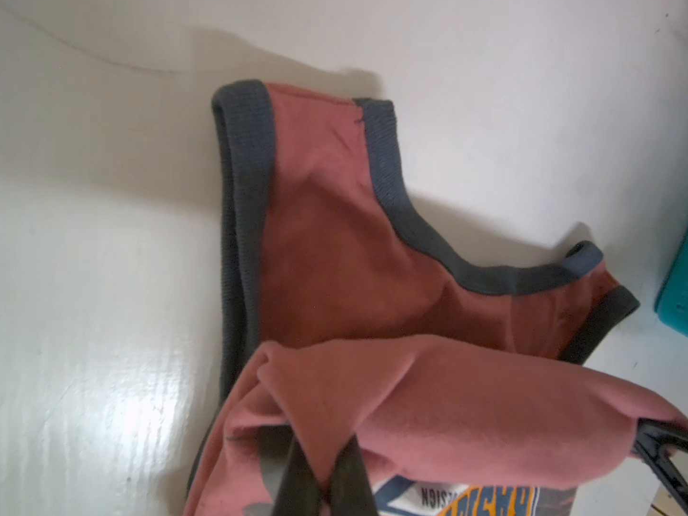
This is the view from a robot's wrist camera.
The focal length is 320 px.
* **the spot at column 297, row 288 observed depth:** 14.0 cm
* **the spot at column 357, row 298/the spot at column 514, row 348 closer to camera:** The spot at column 357, row 298
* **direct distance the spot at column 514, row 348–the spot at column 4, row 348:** 26.1 cm
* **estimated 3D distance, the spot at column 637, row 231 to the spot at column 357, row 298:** 27.1 cm
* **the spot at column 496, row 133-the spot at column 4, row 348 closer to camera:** The spot at column 4, row 348
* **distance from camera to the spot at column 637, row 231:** 28.1 cm
